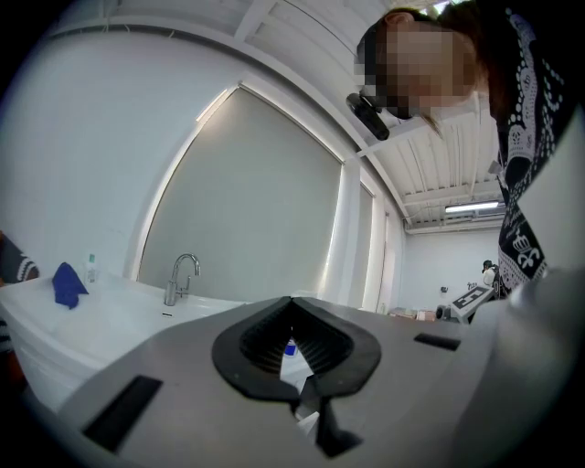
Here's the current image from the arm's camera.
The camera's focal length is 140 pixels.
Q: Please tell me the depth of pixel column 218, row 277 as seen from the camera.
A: 31.9 inches
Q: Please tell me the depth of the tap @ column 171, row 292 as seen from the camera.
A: 17.9 inches
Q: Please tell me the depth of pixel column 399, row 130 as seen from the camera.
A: 48.2 inches
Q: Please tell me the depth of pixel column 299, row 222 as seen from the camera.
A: 49.9 inches
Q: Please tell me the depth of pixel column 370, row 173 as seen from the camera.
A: 79.3 inches
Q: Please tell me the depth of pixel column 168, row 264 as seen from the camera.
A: 25.1 inches
